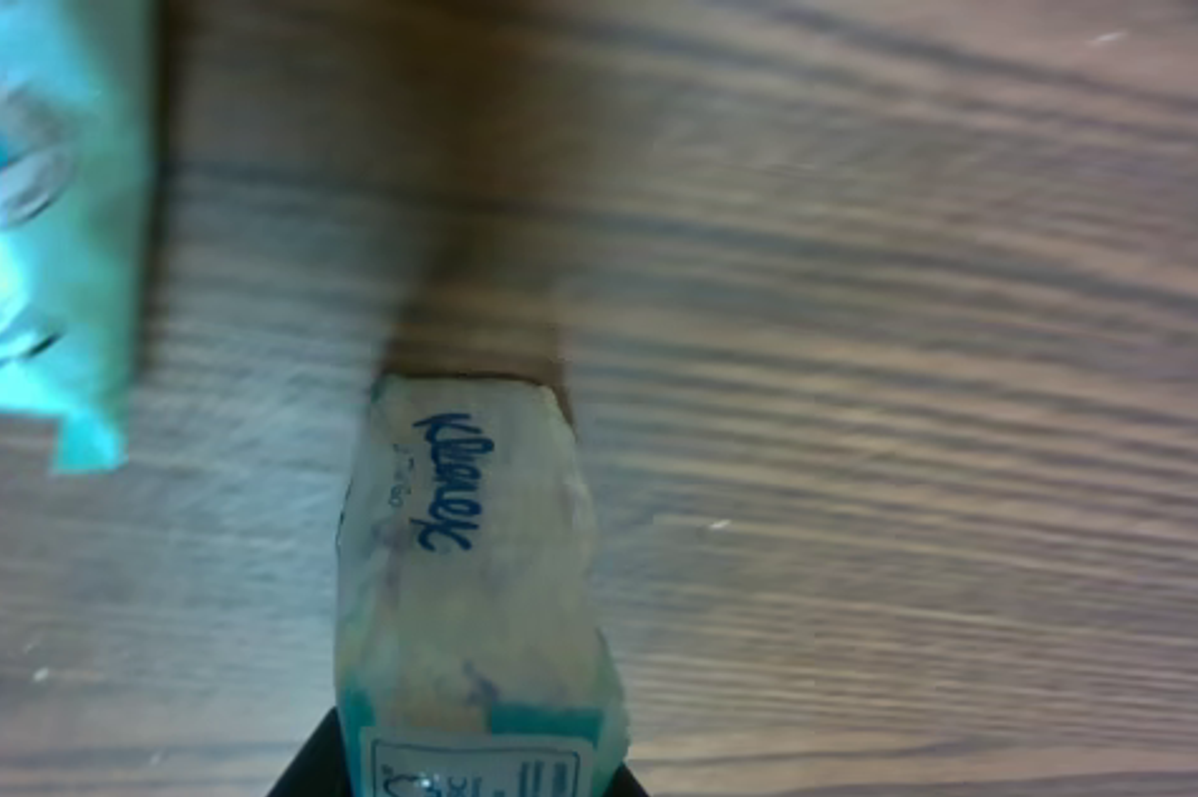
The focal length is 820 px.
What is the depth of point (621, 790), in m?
0.072
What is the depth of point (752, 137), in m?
0.090
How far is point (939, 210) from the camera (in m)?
0.096
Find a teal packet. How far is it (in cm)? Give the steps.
Position in the image: (477, 682)
Edge pixels: (336, 643), (604, 643)
Apparent size = 604 - 336 = 268 px
Actual size ~ 2.5 cm
Distance = focal length * actual size / apparent size = 820 * 2.5 / 268 = 7.6 cm
